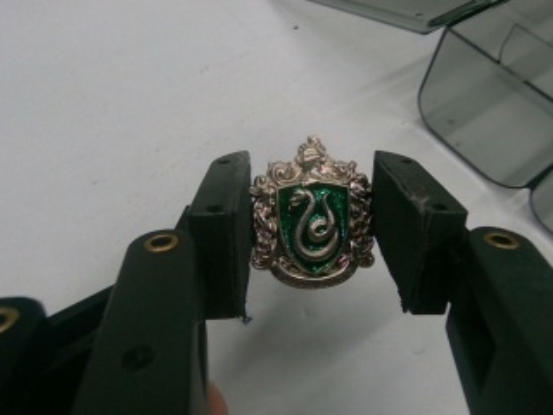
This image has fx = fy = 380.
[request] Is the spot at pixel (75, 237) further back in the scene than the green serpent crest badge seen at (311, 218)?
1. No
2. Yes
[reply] 2.
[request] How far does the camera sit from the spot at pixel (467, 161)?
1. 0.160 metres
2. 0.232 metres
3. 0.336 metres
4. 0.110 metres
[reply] 1.
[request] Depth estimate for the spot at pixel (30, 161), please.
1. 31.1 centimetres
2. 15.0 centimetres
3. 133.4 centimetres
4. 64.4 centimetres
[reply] 2.
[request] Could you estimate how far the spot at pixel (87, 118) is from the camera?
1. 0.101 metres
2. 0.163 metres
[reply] 2.
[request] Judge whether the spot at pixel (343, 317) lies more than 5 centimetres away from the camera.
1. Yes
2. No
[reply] 1.
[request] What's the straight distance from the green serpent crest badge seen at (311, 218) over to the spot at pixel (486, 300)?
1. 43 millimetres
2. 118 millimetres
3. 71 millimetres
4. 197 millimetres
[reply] 1.
